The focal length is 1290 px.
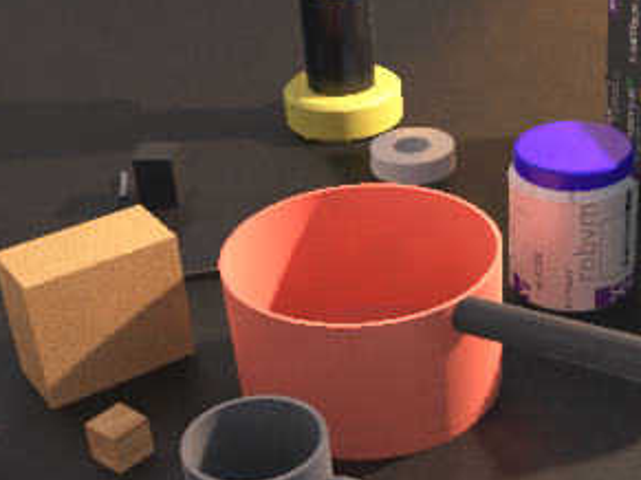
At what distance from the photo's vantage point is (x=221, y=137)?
1162mm

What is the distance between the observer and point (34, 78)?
1321 millimetres

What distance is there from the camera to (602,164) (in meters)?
0.819

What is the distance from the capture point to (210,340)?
2.882 feet

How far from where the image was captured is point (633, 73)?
1016 mm

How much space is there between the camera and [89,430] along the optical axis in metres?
0.766

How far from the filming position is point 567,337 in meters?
0.656

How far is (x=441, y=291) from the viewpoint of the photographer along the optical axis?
2.837ft
